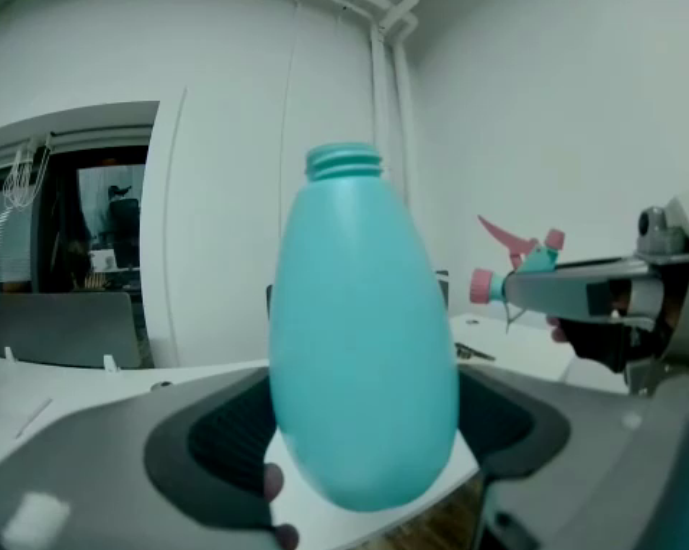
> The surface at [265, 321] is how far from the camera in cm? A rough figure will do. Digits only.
89
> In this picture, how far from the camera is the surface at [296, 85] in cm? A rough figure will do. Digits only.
83
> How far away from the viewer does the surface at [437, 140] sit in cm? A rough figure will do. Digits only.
108
